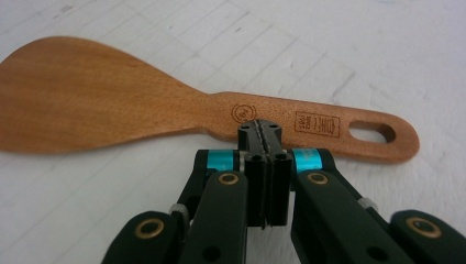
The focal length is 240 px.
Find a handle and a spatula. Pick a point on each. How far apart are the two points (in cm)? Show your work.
Handle: pixel (307, 124), depth ≈ 10.3 cm
Spatula: pixel (110, 99), depth ≈ 11.3 cm
Difference across the image ≈ 9.1 cm
Depth difference = 11.3 − 10.3 = 1.0 cm
Total distance = √(difference across the image² + depth difference²) = √(9.1² + 1.0²) = 9.2 cm
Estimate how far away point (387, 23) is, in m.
0.146
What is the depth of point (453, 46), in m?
0.134
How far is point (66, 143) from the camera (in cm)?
11.6
